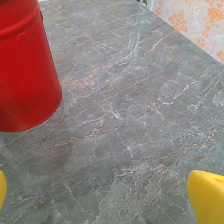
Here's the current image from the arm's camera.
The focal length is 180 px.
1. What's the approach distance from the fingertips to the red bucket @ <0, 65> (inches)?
2.2 in.
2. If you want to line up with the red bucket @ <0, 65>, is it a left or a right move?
Left.
